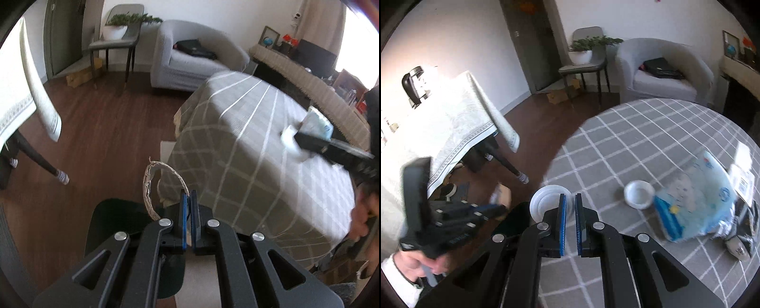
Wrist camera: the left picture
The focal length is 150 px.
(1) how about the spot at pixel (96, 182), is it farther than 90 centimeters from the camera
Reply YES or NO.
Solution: NO
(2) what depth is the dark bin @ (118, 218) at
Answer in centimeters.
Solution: I'd estimate 28.9 centimeters.
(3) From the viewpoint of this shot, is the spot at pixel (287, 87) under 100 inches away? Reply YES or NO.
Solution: YES
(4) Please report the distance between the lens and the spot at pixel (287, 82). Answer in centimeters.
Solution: Around 128.2 centimeters.
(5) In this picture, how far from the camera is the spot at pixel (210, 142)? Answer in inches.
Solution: Approximately 8.0 inches.
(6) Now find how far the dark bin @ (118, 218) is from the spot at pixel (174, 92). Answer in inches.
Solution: Approximately 44.7 inches.
